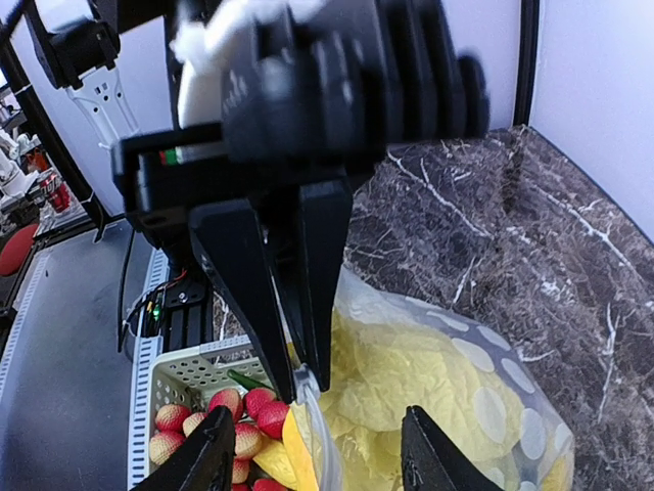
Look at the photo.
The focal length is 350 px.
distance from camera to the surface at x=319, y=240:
11.9cm
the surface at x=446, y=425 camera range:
12.9cm
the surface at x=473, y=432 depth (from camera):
12.7cm
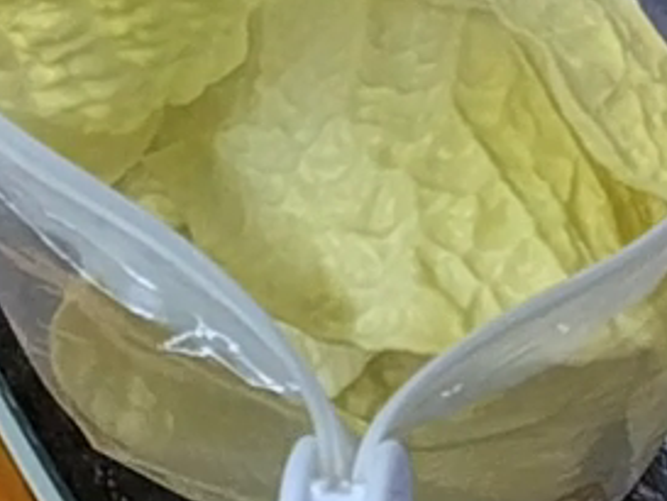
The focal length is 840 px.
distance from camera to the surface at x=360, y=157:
12.4cm
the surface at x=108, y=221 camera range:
8.9cm
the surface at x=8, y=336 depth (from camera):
29.9cm
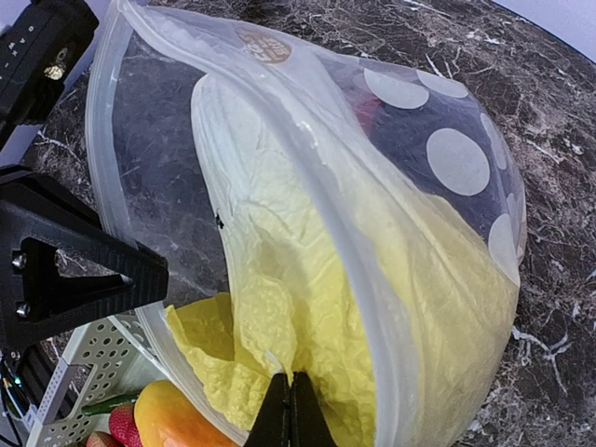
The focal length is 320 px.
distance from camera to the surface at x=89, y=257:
10.7cm
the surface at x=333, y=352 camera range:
8.7cm
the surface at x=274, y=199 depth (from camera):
10.6cm
